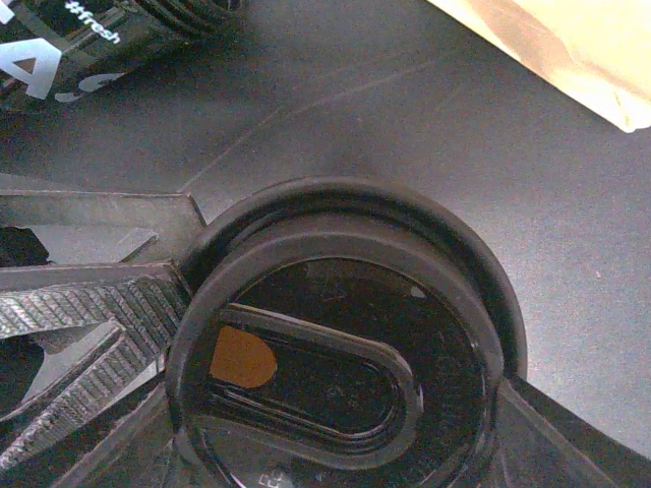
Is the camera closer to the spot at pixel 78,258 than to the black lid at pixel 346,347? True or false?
False.
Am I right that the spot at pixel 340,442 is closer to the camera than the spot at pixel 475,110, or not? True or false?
True.
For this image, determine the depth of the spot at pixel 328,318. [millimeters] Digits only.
81
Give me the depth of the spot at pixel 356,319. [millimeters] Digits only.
81
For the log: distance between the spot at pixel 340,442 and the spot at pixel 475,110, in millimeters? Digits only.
157
